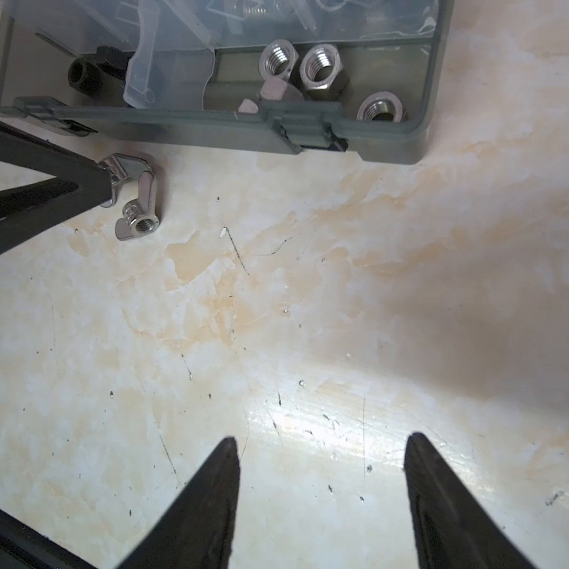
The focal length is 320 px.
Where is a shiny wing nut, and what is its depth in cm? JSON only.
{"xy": [279, 89], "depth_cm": 16.8}
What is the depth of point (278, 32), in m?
0.182
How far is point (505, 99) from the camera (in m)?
0.155
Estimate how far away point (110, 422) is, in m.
0.237
